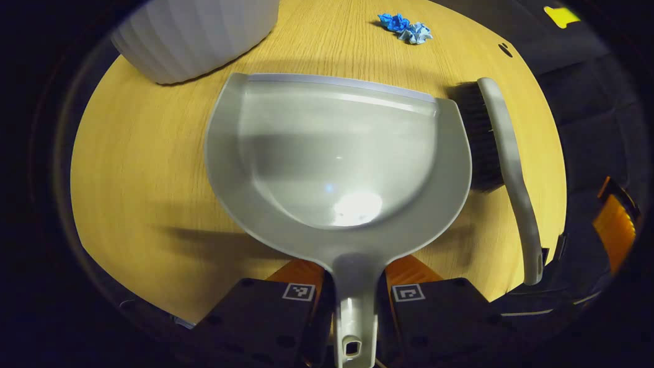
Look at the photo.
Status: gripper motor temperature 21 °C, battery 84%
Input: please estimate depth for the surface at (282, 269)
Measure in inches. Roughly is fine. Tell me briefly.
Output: The depth is 4in.
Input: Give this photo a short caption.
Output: Gripper holding a dustpan over a table
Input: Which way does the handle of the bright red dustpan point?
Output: The dustpan is grey, not red, and its handle points towards the bottom of the photo.
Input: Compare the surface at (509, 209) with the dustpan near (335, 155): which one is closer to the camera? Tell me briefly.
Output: The closer one is the dustpan near (335, 155).
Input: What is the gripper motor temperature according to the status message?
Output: 21 °C
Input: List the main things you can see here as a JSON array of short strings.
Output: ["grey dustpan", "brush with dark bristles", "crumpled blue pieces", "pale ribbed container", "wooden table", "gripper fingers"]
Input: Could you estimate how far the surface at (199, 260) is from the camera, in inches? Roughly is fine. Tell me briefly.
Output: Estimated at 6in.
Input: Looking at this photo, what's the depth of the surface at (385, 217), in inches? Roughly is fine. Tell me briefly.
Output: Somewhere near 6in.
